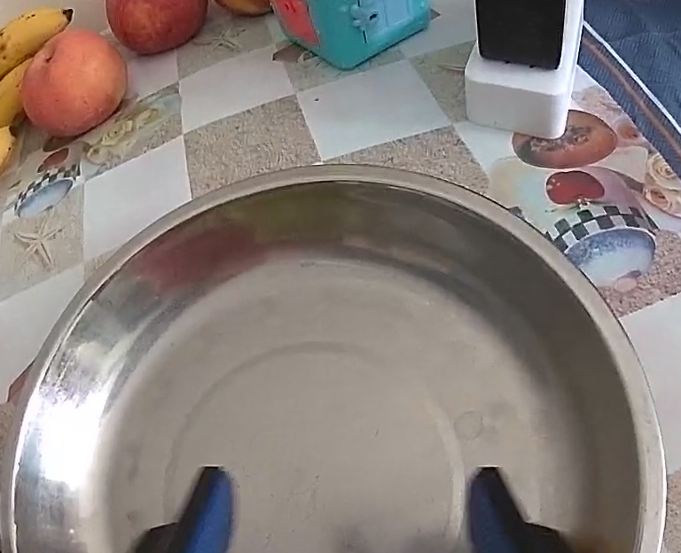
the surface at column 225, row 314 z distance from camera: 226 millimeters
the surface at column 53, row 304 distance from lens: 255 millimeters
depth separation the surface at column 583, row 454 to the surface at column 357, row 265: 62 millimeters
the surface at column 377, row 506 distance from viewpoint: 175 millimeters
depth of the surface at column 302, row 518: 179 millimeters
